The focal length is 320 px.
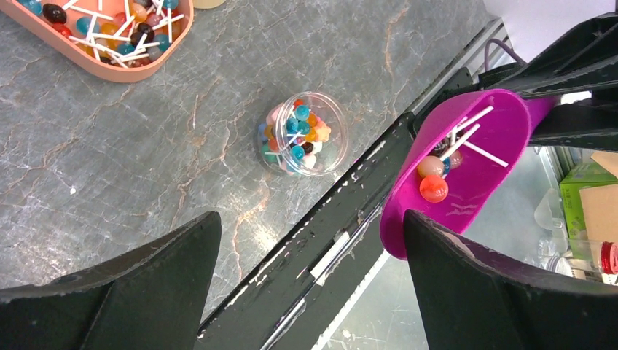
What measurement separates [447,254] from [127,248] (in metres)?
0.262

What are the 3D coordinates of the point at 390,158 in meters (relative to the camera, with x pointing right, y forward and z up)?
(0.108, 0.446, 0.025)

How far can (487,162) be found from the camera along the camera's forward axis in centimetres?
18.8

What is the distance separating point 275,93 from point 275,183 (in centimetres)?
9.9

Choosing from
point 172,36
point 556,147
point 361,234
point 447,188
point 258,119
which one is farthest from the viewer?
point 556,147

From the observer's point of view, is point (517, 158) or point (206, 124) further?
point (206, 124)

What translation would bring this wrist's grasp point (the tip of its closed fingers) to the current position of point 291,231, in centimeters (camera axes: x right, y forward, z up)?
(-2.3, 21.0, -4.5)

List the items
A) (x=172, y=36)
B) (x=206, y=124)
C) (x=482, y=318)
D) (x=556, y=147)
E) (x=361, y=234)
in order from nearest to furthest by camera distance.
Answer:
(x=482, y=318), (x=172, y=36), (x=206, y=124), (x=361, y=234), (x=556, y=147)

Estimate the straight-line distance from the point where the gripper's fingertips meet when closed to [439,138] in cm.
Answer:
7.3

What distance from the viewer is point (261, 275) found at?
330 millimetres

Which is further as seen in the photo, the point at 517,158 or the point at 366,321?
the point at 366,321

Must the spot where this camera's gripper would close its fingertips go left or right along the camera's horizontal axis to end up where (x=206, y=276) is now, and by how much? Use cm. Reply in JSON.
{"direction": "left", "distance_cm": 4.2}

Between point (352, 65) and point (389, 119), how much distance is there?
0.093 meters

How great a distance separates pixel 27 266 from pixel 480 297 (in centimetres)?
29.4

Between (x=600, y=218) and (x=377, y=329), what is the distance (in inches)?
25.48

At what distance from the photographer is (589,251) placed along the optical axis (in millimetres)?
698

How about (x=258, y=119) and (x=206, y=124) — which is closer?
(x=206, y=124)

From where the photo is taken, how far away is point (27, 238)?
22.8cm

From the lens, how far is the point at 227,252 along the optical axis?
31.1cm

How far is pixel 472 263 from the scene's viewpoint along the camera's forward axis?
0.274 ft

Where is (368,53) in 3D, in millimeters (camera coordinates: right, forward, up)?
(75, 432, 168)

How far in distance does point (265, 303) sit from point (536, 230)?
656mm

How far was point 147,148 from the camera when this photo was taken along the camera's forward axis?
27.5 centimetres

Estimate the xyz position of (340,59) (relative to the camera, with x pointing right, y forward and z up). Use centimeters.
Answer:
(3.4, 40.4, 14.9)

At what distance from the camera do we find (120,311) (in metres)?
0.072

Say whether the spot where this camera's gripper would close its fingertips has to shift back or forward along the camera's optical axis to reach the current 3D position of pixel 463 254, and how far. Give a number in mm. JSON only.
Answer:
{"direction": "back", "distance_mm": 59}

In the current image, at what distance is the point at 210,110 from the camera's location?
0.308 metres
